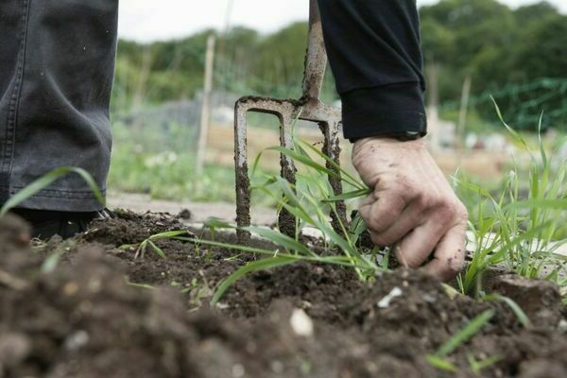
To grasp the grass blade at (248, 270), what opening width is needed? Answer in a sentence.
I'd estimate 0.01 meters.
Which is further off, the fork prong at (242, 172) or the grass blade at (248, 270)? Answer in a sentence.
The fork prong lies farther out.
Give me the width of the fork prong at (242, 172), please. Answer in a sentence.
It measures about 0.02 meters.
